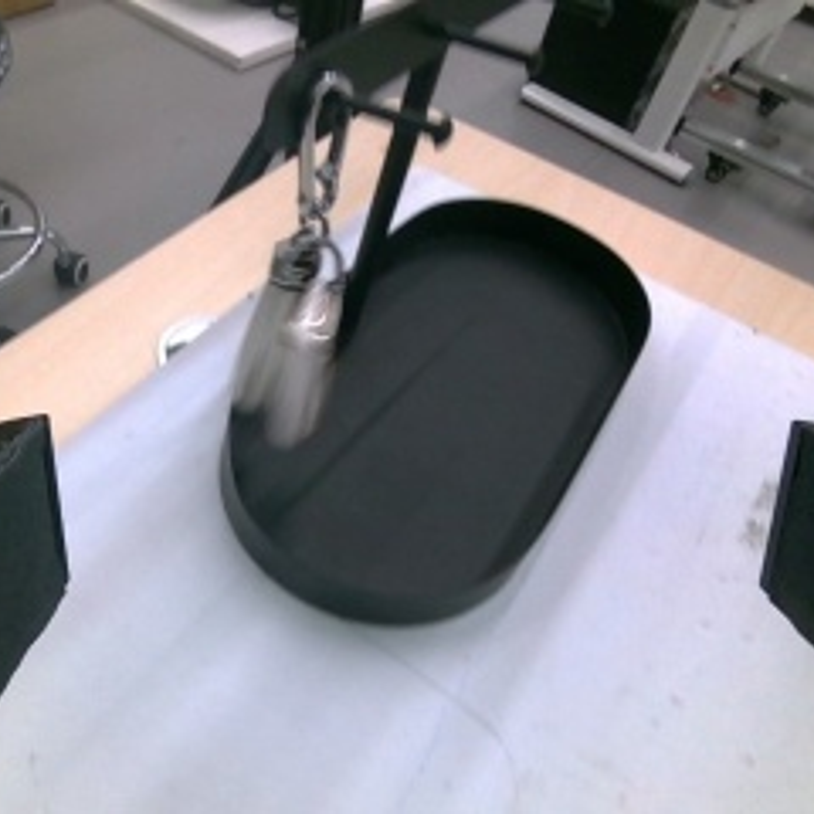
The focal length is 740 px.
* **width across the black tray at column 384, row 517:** 0.138 m
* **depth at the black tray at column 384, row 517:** 0.332 m
